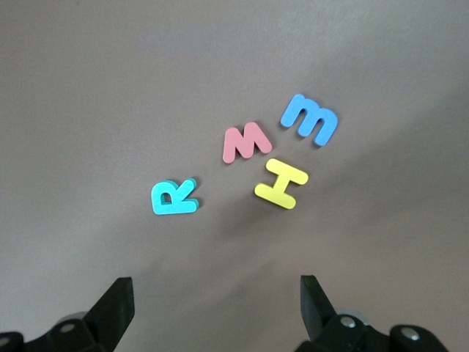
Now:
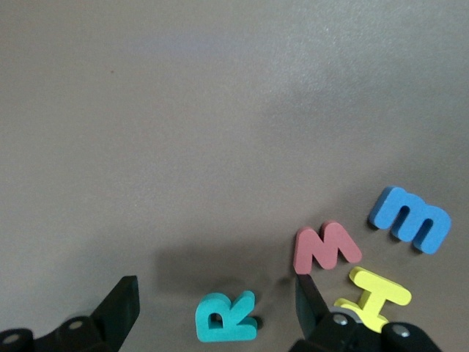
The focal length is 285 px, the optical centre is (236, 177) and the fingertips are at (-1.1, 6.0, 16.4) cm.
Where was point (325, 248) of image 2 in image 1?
[244, 142]
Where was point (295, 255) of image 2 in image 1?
[223, 148]
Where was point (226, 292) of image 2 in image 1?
[174, 179]
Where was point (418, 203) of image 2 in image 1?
[313, 106]
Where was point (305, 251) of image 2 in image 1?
[230, 145]
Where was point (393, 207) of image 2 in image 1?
[294, 109]
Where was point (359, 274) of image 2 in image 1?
[269, 161]
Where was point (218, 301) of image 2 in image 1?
[168, 184]
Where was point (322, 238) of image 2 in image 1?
[243, 134]
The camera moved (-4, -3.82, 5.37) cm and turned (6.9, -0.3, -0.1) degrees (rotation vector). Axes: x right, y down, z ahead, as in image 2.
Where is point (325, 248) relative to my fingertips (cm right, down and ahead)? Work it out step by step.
In image 1: (244, 142)
Lens distortion: small
Without the rotation = (244, 142) rotated by (-6.9, 0.3, 0.1) degrees = (245, 177)
Disparity in x = 245 - 325 = -80 px
Pixels from centre = 245 - 236 = 9 px
Depth = (focal length * move right - pixels from centre * move ahead) / disparity = (285 * (-4) - 9 * 5.37) / (-80) = (-1140 - 48.33) / (-80) = -1188.33 / (-80) = 14.9 cm
Right of the camera = (x - centre x) * depth / focal length = (325 - 236) * 14.9 / 285 = 4.7 cm
Down from the camera = (y - centre y) * depth / focal length = (248 - 177) * 14.9 / 285 = 3.7 cm
Offset = (right, down, depth) - fingertips = (4.7, 3.7, 14.9) - (-1.1, 6.0, 16.4) = (5.8, -2.3, -1.5) cm
Would the fingertips close on that exact spot? no
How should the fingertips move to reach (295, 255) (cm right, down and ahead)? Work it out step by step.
In image 1: (223, 148)
Lens distortion: small
Without the rotation = (223, 148) rotated by (-6.9, 0.3, 0.1) degrees = (225, 182)
Disparity in y = 182 - 255 = -73 px
Pixels from centre = 182 - 177 = 5 px
Depth = (focal length * move down - pixels from centre * move ahead) / disparity = (285 * (-3.82) - 5 * 5.37) / (-73) = (-1088.7 - 26.85) / (-73) = -1115.55 / (-73) = 15.3 cm
Right of the camera = (x - centre x) * depth / focal length = (295 - 236) * 15.3 / 285 = 3.2 cm
Down from the camera = (y - centre y) * depth / focal length = (255 - 177) * 15.3 / 285 = 4.2 cm
Offset = (right, down, depth) - fingertips = (3.2, 4.2, 15.3) - (-1.1, 6.0, 16.4) = (4.3, -1.8, -1.1) cm
Would the fingertips close on that exact spot? maybe
